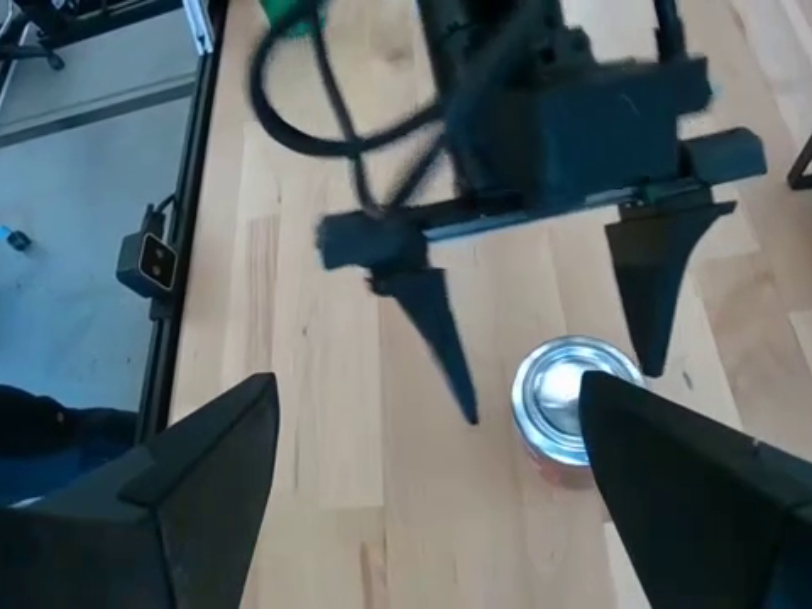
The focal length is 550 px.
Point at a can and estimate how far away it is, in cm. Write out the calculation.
Position in the image: (545, 388)
Edges: (529, 452), (603, 343)
Size in the image = √((603 − 529)² + (452 − 343)²) = 132 px
Actual size ≈ 6.5 cm
Depth = focal length × actual size ÷ size in the image = 550 × 6.5 ÷ 132 = 27.1 cm
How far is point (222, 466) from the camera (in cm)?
7.6
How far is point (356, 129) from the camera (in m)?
0.54
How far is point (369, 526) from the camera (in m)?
0.38
